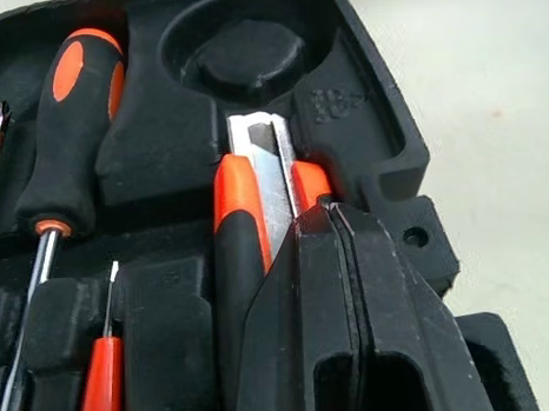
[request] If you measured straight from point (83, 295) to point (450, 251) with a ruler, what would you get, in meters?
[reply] 0.08
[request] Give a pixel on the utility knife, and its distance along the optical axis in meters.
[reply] (258, 194), 0.11 meters
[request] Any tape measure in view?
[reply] no
